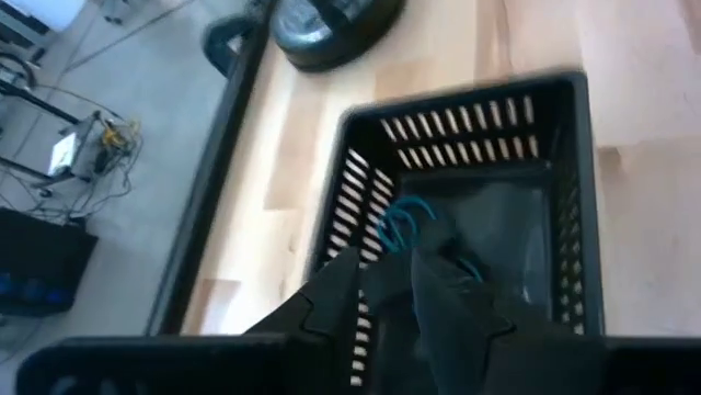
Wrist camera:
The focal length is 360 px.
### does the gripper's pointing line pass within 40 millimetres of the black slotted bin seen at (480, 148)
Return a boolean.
false

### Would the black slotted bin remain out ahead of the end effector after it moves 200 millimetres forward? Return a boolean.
false

